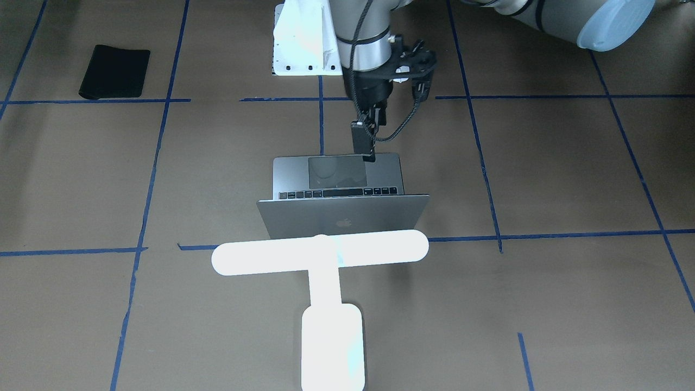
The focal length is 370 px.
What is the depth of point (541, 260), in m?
0.84
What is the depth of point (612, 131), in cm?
99.9
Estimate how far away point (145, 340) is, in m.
0.74
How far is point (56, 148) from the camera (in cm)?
90.2
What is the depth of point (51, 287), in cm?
77.7
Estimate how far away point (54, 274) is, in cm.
78.3
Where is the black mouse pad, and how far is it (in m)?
(112, 72), 1.002 m
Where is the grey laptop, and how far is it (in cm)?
(320, 194), 87.5 cm
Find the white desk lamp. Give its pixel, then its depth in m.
(333, 349), 0.427 m
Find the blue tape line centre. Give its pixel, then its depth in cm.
(321, 122), 96.5 cm
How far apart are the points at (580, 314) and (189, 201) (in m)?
0.89
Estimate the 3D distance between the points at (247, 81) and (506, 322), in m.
0.86
